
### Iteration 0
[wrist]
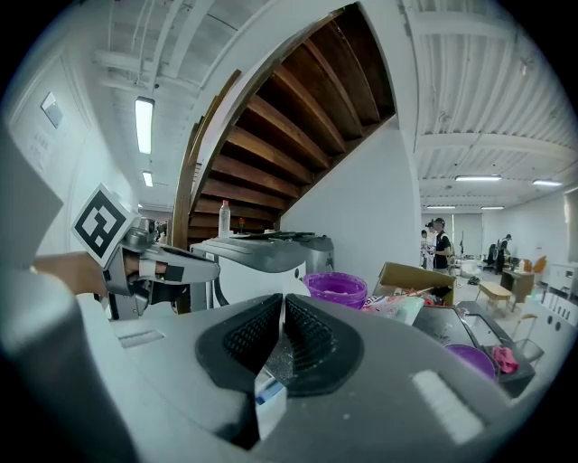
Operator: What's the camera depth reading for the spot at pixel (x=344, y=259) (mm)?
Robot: 1479 mm.
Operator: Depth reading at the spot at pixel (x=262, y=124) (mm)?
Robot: 867 mm.
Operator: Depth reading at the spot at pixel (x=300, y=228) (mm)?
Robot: 1844 mm.

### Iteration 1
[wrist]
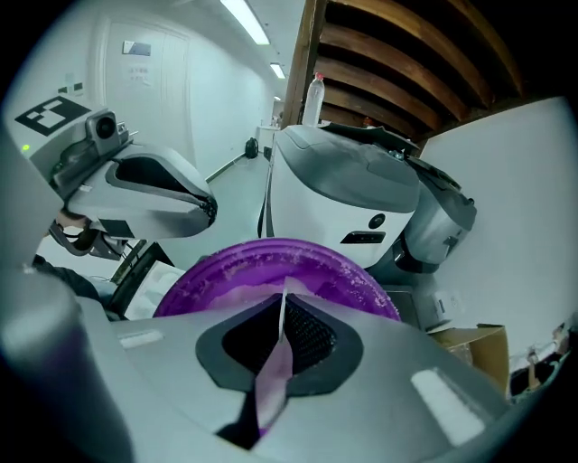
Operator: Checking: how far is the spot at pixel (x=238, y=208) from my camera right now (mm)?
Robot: 1895 mm.
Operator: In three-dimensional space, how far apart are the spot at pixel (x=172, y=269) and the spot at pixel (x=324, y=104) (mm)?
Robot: 1609 mm.

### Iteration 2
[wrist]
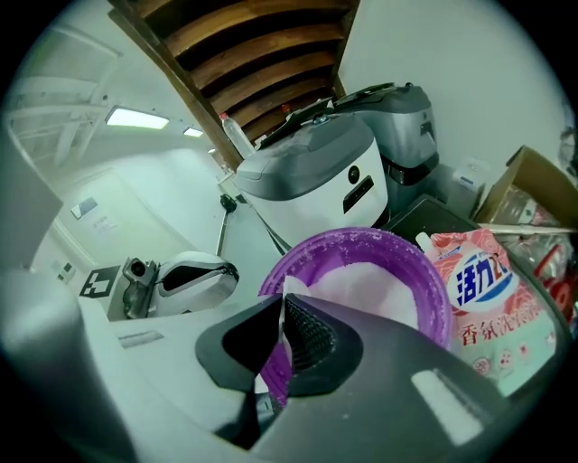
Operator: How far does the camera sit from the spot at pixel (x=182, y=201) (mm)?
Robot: 2303 mm.
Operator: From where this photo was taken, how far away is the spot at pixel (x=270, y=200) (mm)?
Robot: 363 mm.
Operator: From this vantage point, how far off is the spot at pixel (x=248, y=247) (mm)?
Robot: 2228 mm.
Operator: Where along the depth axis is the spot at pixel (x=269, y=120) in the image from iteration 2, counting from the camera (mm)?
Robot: 1229 mm.

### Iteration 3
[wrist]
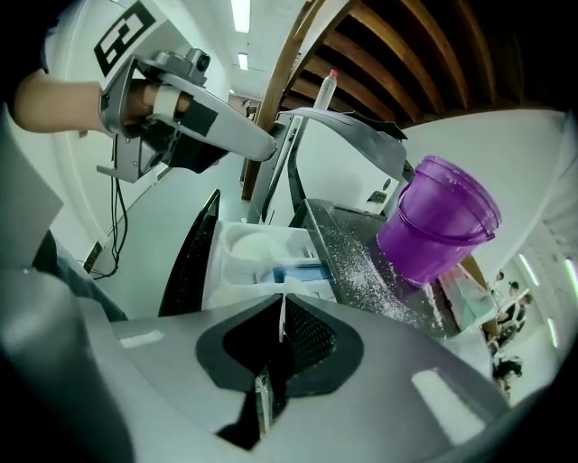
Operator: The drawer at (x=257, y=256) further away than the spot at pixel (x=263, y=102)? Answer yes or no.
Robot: No.
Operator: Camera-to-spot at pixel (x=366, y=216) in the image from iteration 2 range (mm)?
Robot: 445 mm.
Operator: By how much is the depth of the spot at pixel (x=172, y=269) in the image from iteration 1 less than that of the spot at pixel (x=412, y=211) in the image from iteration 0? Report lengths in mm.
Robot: 798 mm.
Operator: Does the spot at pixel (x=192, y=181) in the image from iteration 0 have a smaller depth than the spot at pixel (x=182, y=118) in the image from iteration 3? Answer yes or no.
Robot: No.
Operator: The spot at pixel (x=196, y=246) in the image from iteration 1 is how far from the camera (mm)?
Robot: 1389 mm.
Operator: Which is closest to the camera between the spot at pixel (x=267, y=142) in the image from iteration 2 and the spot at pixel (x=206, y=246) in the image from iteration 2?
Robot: The spot at pixel (x=267, y=142) in the image from iteration 2.
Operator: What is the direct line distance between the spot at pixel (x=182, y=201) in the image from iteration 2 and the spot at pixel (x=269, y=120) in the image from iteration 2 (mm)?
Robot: 2274 mm.
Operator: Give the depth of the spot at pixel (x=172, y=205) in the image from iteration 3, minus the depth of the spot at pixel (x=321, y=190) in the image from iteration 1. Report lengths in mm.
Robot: 1086 mm.
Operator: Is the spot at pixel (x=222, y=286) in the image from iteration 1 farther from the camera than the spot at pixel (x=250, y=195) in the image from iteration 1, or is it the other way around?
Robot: The spot at pixel (x=250, y=195) in the image from iteration 1.
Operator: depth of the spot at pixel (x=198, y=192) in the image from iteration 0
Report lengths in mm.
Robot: 1091 mm.
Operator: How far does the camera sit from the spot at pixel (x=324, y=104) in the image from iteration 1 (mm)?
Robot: 1021 mm.
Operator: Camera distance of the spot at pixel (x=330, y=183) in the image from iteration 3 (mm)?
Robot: 436 mm.
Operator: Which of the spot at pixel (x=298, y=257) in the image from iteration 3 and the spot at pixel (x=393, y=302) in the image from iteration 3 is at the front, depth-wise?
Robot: The spot at pixel (x=393, y=302) in the image from iteration 3.
